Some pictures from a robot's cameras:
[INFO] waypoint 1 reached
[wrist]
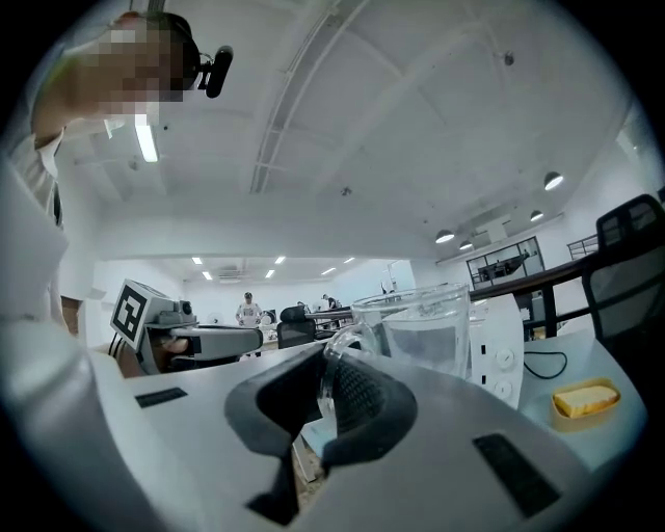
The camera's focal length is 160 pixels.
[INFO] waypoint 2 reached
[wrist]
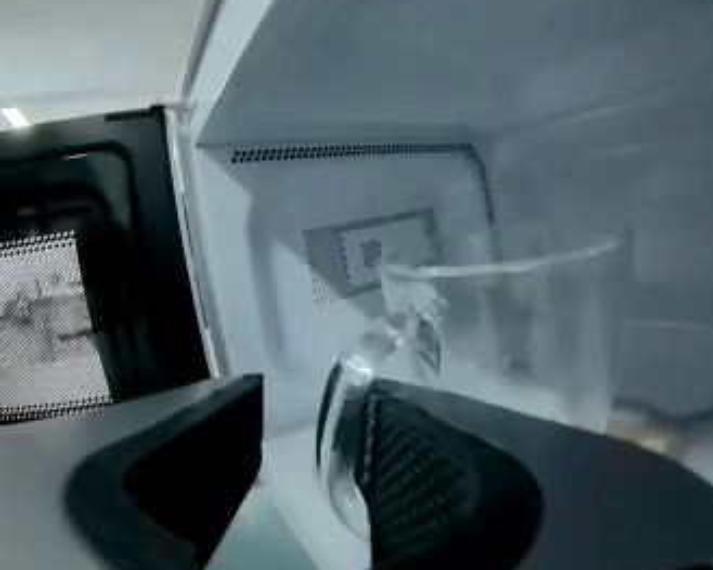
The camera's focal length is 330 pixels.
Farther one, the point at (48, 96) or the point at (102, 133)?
The point at (48, 96)

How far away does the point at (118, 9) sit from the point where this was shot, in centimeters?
149 centimetres

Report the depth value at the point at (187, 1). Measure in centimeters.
172 centimetres

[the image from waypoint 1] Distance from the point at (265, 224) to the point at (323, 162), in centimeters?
156 centimetres

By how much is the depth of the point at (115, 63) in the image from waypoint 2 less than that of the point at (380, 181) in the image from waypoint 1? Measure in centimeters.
152 centimetres

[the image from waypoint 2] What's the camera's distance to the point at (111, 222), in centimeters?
15 centimetres

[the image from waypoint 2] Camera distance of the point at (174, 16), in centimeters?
173 centimetres

